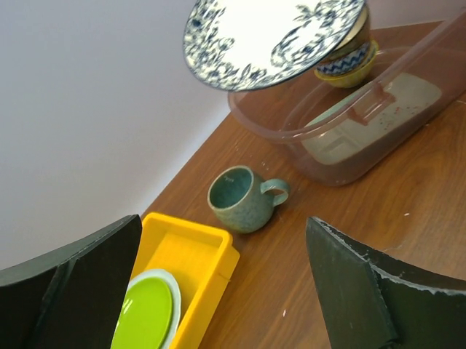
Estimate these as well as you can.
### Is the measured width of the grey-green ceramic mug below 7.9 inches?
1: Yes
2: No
1

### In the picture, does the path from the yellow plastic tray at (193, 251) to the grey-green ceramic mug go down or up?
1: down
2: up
2

